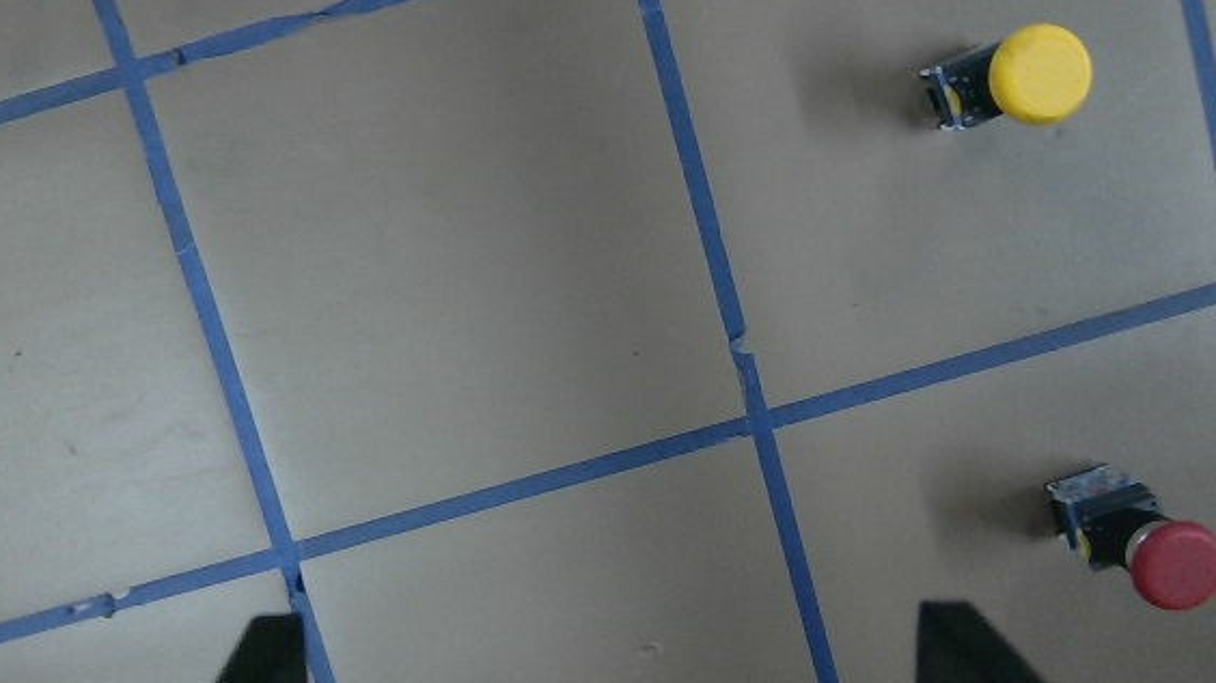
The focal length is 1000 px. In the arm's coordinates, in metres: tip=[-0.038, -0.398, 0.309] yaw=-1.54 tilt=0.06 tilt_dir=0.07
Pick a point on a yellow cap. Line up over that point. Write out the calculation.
Yellow cap: at (1040, 65)
Spot straight below the gripper: (560, 354)
Error right in the picture: about 0.185 m
Error up in the picture: about 0.119 m
Picture right, in the arm's axes = (cos(yaw), sin(yaw)) = (cos(-1.54), sin(-1.54)) = (0.031, -1.000)
Picture up, in the arm's axes = (-sin(yaw), cos(yaw)) = (1.000, 0.031)
Move = error right * picture right + error up * picture up = 0.185 * (0.031, -1.000) + 0.119 * (1.000, 0.031) = (0.125, -0.181) m
New position = tip + move = (-0.038, -0.398) + (0.125, -0.181) = (0.087, -0.579) m
Distance to move = sqrt(0.125^2 + (-0.181)^2) = 0.220 m
Lined up before moving (within 0.02 m)? 0.220 >= 0.02, so no
